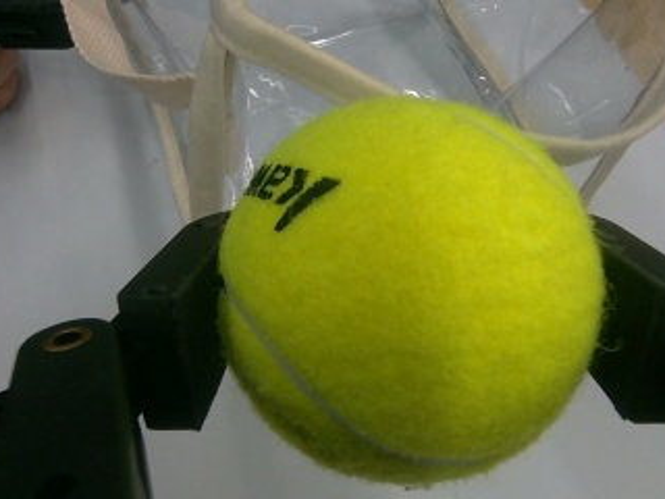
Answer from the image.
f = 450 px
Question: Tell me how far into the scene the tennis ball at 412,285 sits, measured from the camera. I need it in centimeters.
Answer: 5.9 centimeters.

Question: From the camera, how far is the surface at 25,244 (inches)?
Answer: 12.2 inches.

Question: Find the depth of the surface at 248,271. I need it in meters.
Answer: 0.072 meters.

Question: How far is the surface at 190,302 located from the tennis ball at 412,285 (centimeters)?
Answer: 3.8 centimeters.

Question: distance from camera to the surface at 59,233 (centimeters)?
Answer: 31.3 centimeters.

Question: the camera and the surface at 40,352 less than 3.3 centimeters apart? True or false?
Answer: False.

